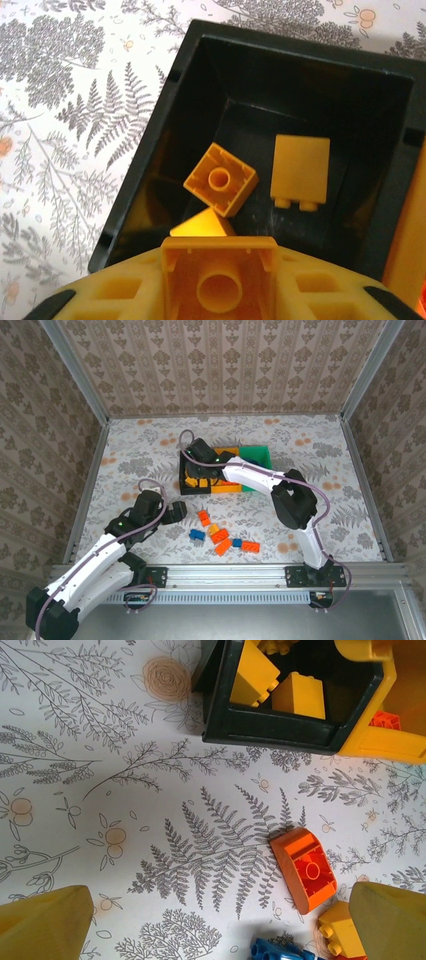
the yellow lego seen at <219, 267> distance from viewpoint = 6.8 cm.
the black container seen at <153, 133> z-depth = 13.1 cm.
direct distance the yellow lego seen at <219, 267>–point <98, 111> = 21.6 cm.
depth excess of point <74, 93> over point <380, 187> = 14.4 cm.
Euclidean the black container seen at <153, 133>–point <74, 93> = 16.7 cm.
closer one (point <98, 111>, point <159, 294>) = Point <159, 294>.
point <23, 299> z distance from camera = 21.7 cm.
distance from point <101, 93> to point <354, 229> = 23.1 cm.
